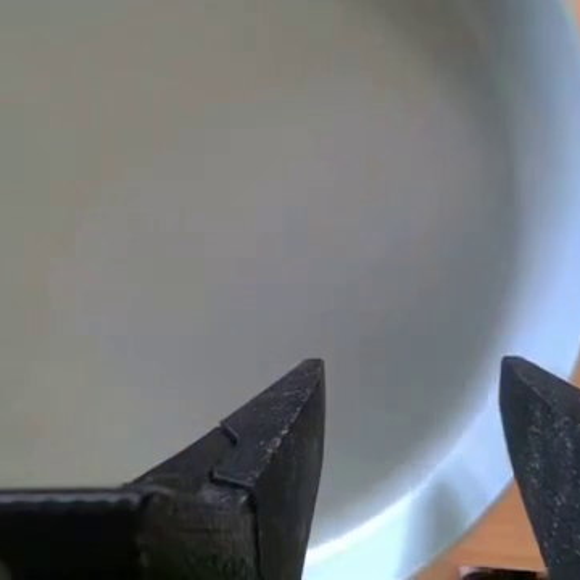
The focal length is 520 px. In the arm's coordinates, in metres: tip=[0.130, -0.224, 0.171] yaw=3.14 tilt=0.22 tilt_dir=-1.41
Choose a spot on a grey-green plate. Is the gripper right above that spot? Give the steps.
Grey-green plate: pixel (166, 192)
Going straight down, the gripper lands at: (412, 338)
Offset right in the picture ≈ -0.066 m
Offset up in the picture ≈ 0.040 m
Picture right, in the arm's axes = (cos(yaw), sin(yaw)) = (cos(3.14), sin(3.14)) = (-1.000, 0.002)
Picture up, in the arm's axes = (-sin(yaw), cos(yaw)) = (-0.002, -1.000)
Move = offset right × picture right + offset up × picture up = -0.066 × (-1.000, 0.002) + 0.040 × (-0.002, -1.000) = (0.066, -0.040) m
New position = tip + move = (0.130, -0.224) + (0.066, -0.040) = (0.196, -0.264) m
Distance to move = √(0.066² + (-0.040)²) = 0.077 m
Lined up (within 0.02 m)? 0.077 ≥ 0.02, so no
